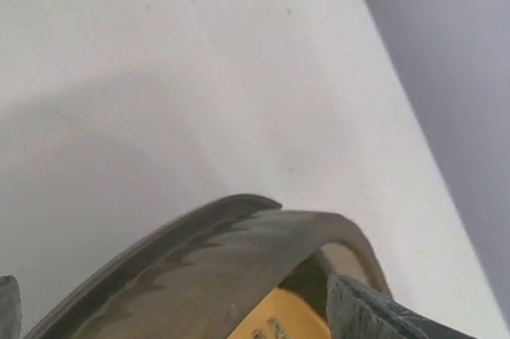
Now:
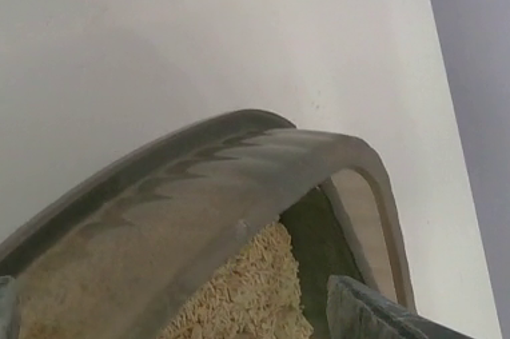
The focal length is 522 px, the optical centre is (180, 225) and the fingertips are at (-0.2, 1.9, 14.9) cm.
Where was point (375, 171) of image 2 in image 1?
[357, 241]
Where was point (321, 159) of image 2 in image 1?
[303, 238]
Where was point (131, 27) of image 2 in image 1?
[105, 135]
